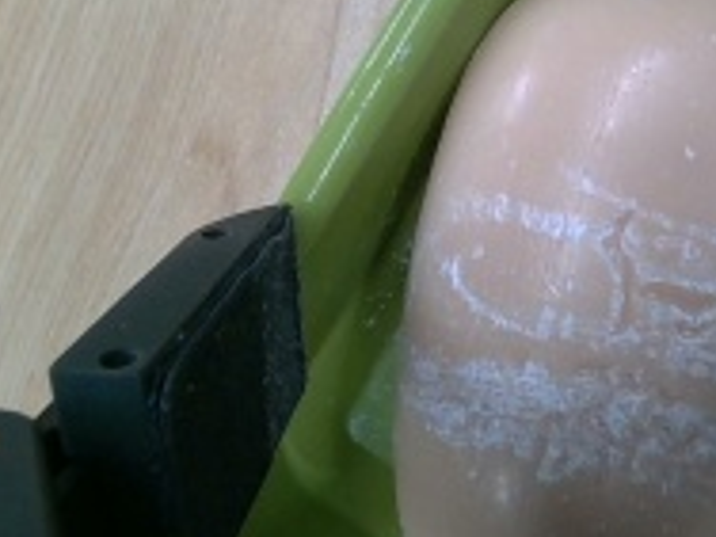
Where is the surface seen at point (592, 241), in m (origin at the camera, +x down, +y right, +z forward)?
(-0.003, 0.023, 0.079)

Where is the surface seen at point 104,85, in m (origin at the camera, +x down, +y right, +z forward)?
(-0.031, -0.042, 0.149)

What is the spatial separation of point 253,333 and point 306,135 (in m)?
0.060

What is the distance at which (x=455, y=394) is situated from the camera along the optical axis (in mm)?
86

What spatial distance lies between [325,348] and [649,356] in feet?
0.171

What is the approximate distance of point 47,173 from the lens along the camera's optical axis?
15.4 cm

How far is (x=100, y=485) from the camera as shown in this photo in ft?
0.236

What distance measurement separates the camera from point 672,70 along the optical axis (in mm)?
77

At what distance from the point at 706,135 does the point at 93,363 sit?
0.058 meters

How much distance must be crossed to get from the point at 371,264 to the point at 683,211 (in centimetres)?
5.1

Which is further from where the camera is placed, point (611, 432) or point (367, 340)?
point (367, 340)

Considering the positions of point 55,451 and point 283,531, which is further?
point 283,531

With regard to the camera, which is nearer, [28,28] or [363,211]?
[363,211]

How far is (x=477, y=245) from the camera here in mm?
84

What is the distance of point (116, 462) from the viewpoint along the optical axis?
7.1cm

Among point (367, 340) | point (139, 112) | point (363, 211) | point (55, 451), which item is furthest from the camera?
point (139, 112)

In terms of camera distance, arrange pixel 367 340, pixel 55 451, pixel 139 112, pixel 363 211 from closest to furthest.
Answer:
pixel 55 451 → pixel 363 211 → pixel 367 340 → pixel 139 112

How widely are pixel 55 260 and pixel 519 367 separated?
0.100 metres

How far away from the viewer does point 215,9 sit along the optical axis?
0.463 feet

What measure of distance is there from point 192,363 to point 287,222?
26mm

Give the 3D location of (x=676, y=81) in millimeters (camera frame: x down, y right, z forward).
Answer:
(-18, 31, 77)

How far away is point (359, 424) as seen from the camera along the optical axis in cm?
12.7

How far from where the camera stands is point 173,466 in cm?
7.1
